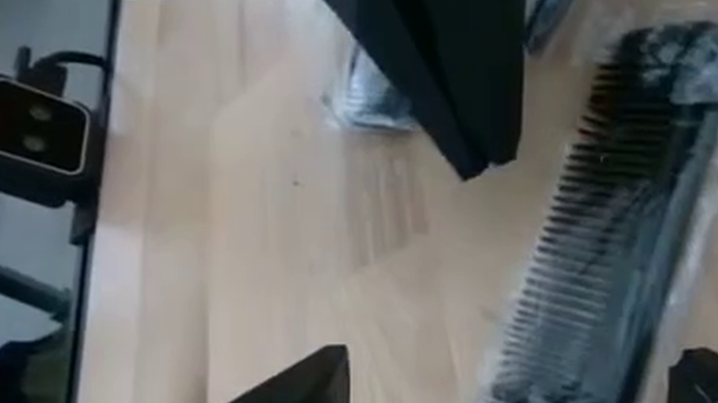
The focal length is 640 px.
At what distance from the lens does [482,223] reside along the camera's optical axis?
0.130 metres

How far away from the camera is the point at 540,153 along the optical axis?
12.6cm

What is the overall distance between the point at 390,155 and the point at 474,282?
43 millimetres

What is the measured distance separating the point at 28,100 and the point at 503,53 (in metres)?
0.268

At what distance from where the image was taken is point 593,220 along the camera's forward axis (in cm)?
11.2

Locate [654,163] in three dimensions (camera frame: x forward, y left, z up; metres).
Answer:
(0.108, -0.052, 0.007)

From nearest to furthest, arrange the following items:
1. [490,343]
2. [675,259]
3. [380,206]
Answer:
[675,259]
[490,343]
[380,206]

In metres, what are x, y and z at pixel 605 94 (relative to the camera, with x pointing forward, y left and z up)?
(0.119, -0.047, 0.020)

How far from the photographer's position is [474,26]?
4.63 inches

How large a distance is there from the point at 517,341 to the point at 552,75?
2.16 inches

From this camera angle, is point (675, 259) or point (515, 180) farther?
point (515, 180)

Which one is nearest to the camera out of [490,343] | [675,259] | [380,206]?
[675,259]

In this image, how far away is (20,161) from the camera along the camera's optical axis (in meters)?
0.309

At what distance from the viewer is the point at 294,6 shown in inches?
8.35

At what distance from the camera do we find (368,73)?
0.173 meters

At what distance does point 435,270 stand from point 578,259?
0.033 m

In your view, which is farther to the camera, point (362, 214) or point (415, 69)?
point (362, 214)

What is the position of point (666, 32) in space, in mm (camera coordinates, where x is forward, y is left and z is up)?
(114, -56, 31)

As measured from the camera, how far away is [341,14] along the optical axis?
0.123 metres

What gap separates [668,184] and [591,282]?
0.070 feet

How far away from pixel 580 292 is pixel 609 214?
1.5 cm

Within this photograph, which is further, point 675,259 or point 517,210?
point 517,210

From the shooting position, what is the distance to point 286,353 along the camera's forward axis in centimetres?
16.3
